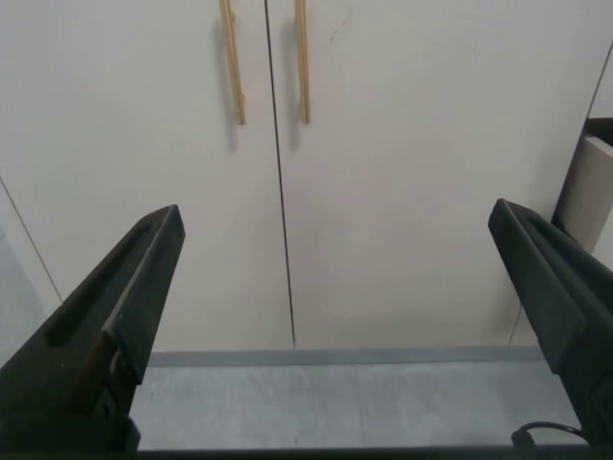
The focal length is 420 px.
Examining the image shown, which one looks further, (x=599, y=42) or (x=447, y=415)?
(x=447, y=415)

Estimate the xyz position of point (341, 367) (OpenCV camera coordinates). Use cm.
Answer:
(7.4, 28.5, 84.8)

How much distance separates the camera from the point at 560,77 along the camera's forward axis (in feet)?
1.658

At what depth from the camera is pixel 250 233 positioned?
63.7 cm

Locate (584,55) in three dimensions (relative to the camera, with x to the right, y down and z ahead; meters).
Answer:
(0.336, -0.211, 0.492)

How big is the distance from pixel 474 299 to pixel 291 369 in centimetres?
38.9

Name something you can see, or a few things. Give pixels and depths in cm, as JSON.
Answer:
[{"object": "double doors", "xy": [284, 166], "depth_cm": 57.5}]

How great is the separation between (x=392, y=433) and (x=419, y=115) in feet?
1.830

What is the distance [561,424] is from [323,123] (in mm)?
693

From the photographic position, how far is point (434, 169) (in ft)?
1.890

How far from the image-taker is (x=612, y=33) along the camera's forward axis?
478mm

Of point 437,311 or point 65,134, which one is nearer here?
point 65,134

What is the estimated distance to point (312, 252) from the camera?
65.7 cm

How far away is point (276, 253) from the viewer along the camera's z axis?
659 millimetres

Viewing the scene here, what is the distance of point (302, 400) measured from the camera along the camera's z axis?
79.7cm

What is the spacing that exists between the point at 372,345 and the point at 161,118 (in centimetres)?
54.1

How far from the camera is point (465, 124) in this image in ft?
1.771

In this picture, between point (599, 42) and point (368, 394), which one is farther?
point (368, 394)
